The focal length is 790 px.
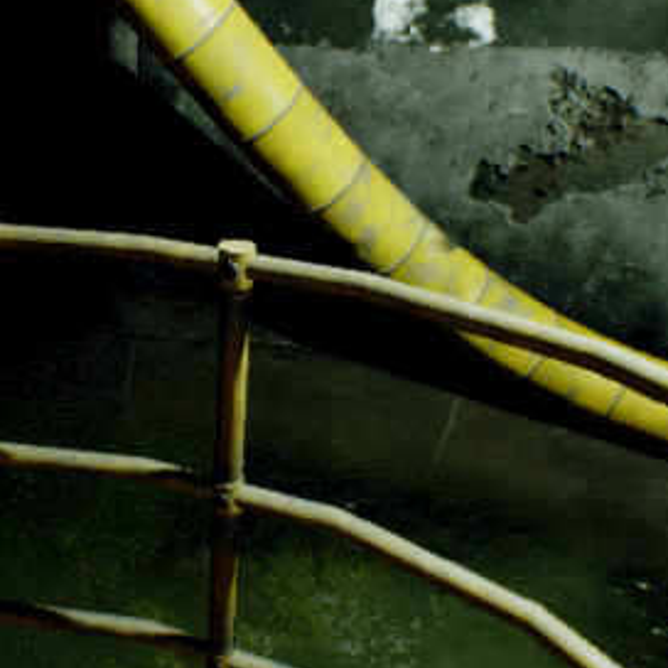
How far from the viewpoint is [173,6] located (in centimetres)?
312

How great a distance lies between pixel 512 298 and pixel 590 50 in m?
1.30

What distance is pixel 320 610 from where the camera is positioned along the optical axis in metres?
3.66

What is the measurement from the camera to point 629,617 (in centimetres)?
369

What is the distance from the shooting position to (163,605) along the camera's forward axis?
3.55 meters

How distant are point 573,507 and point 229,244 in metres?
3.33

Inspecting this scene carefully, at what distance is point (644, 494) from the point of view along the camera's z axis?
4.28 m

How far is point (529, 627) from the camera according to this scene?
1390mm

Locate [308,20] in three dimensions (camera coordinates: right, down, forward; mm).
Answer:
(-166, -1706, 4204)

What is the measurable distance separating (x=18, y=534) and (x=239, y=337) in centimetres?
297

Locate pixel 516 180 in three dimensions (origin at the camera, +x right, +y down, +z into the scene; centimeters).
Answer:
(96, -86, 445)

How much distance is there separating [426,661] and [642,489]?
154 centimetres

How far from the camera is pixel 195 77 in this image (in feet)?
10.9

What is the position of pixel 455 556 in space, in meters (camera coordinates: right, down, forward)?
(0.54, 1.05, 3.91)

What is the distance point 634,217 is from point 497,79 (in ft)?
3.34

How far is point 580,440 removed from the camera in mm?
4509

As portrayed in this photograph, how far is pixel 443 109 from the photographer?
4367mm
